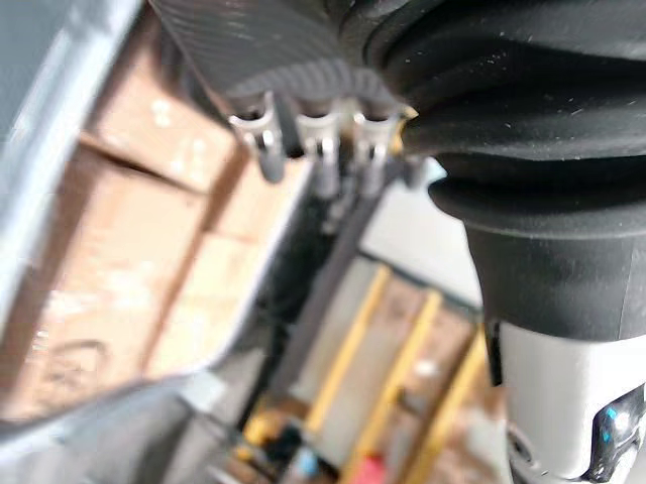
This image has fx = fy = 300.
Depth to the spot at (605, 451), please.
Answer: The estimated depth of the spot at (605, 451) from the camera is 62mm.
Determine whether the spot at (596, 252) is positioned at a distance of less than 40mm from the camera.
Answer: no
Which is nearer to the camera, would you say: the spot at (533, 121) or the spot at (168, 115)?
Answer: Between the spot at (533, 121) and the spot at (168, 115), the one that comes first in depth is the spot at (533, 121).
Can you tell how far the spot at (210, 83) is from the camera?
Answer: The spot at (210, 83) appears at a camera distance of 97mm.
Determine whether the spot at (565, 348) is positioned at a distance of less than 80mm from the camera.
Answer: yes
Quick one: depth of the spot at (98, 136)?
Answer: From where the picture was taken, the spot at (98, 136) is about 245mm away.
